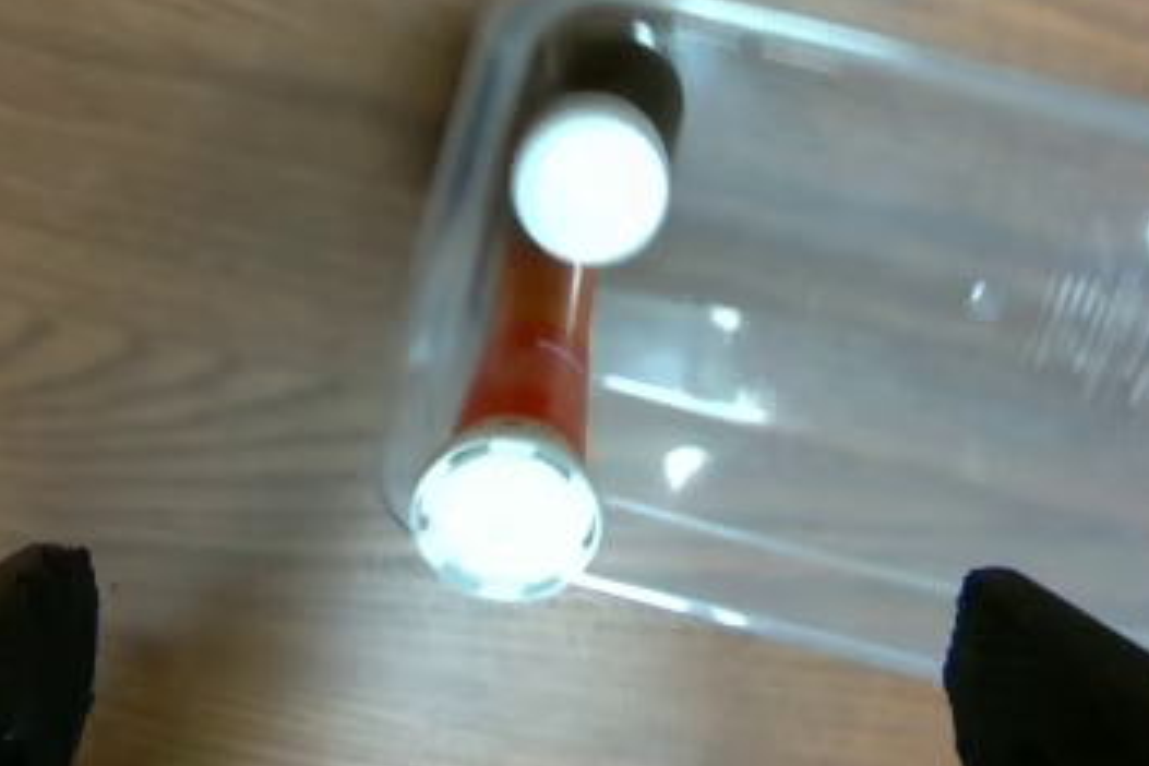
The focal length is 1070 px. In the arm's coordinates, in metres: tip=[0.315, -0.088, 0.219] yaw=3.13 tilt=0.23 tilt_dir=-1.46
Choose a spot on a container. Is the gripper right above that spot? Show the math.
Container: pixel (1049, 328)
Where the gripper would land: (541, 173)
Offset right in the image ≈ 0.154 m
Offset up in the image ≈ -0.045 m
Image right, in the arm's axes = (cos(yaw), sin(yaw)) = (cos(3.13), sin(3.13)) = (-1.000, 0.012)
Image up, in the arm's axes = (-sin(yaw), cos(yaw)) = (-0.012, -1.000)
Move = offset right × image right + offset up × image up = 0.154 × (-1.000, 0.012) + (-0.045) × (-0.012, -1.000) = (-0.153, 0.047) m
Target = tip + move = (0.315, -0.088) + (-0.153, 0.047) = (0.162, -0.041) m
Distance to move = √((-0.153)² + 0.047²) = 0.160 m
Lined up (within 0.02 m)? 0.160 ≥ 0.02, so no
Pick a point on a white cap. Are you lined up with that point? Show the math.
White cap: pixel (590, 158)
Where the gripper would land: (541, 173)
Offset right in the image ≈ 0.010 m
Offset up in the image ≈ 0.023 m
Image right, in the arm's axes = (cos(yaw), sin(yaw)) = (cos(3.13), sin(3.13)) = (-1.000, 0.012)
Image up, in the arm's axes = (-sin(yaw), cos(yaw)) = (-0.012, -1.000)
Move = offset right × image right + offset up × image up = 0.010 × (-1.000, 0.012) + 0.023 × (-0.012, -1.000) = (-0.010, -0.023) m
Target = tip + move = (0.315, -0.088) + (-0.010, -0.023) = (0.305, -0.111) m
Distance to move = √((-0.010)² + (-0.023)²) = 0.025 m
Lined up (within 0.02 m)? 0.025 ≥ 0.02, so no
